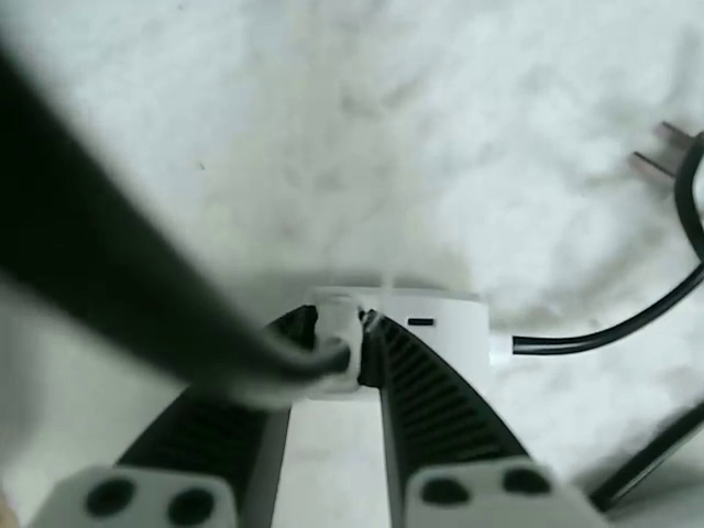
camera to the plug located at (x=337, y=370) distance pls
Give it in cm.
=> 12.1
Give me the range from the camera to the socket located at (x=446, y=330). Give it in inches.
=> 4.8
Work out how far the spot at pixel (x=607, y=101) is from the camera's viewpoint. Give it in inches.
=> 4.9
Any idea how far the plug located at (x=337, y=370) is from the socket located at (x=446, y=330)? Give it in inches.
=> 1.1
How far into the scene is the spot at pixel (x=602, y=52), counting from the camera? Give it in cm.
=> 12.4
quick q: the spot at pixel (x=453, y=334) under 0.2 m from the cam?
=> yes
